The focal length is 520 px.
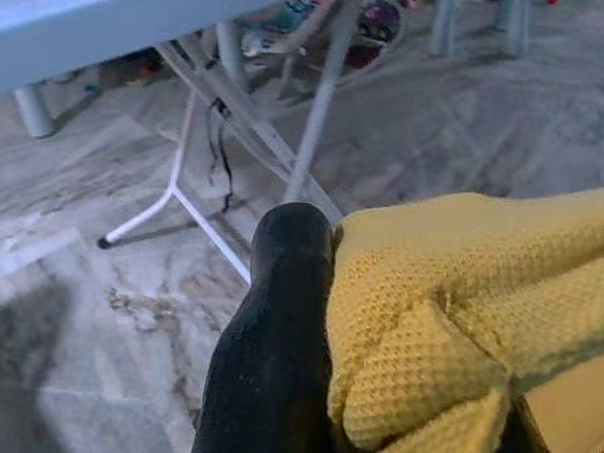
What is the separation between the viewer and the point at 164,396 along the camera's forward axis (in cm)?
92.7

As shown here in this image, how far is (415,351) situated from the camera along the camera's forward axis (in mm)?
57

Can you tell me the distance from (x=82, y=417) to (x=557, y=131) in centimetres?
134.6

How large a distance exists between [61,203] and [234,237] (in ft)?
1.637

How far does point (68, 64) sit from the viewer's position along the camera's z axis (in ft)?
1.195

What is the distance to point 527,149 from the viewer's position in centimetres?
136.8

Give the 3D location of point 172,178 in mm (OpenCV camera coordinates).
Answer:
(-288, -108, 1144)

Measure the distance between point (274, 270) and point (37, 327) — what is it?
1135 mm

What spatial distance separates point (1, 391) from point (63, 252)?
353 mm

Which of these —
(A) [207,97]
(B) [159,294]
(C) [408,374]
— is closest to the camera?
(C) [408,374]

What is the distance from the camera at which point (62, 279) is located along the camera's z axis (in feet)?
3.770

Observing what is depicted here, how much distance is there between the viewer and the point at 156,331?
1031mm

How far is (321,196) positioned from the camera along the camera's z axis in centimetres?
91.3

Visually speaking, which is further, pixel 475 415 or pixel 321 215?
pixel 321 215

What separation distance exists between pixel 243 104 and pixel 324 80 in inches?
5.08

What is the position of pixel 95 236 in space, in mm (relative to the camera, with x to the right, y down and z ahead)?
(-499, 23, 1249)

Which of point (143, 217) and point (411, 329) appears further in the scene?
point (143, 217)

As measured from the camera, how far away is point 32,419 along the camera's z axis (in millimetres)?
908

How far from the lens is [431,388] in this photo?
0.056m

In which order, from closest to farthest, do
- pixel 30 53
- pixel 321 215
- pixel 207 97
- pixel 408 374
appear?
pixel 408 374
pixel 321 215
pixel 30 53
pixel 207 97

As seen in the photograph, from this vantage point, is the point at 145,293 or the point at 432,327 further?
the point at 145,293

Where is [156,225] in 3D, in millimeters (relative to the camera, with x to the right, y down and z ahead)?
(-356, -4, 1261)
